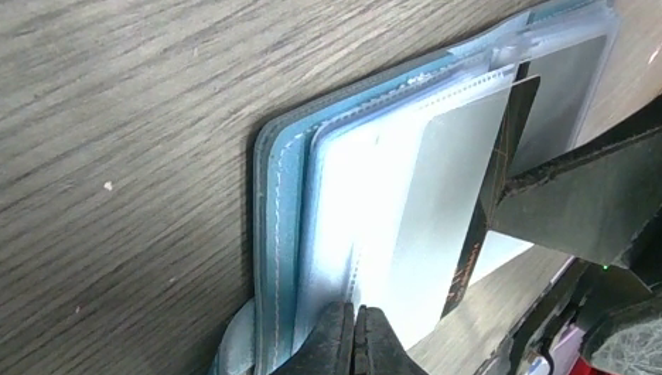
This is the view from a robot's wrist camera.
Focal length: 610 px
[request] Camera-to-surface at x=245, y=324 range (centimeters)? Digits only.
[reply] 12.6
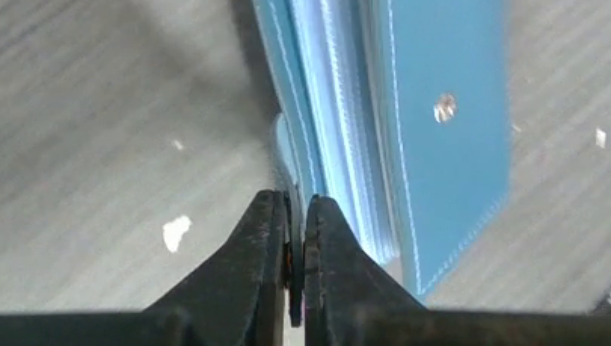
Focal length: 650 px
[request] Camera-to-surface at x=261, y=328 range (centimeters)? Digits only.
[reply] 7.5
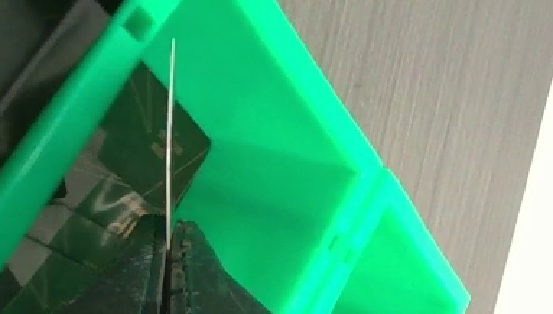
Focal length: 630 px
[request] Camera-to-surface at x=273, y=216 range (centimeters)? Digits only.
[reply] 22.6
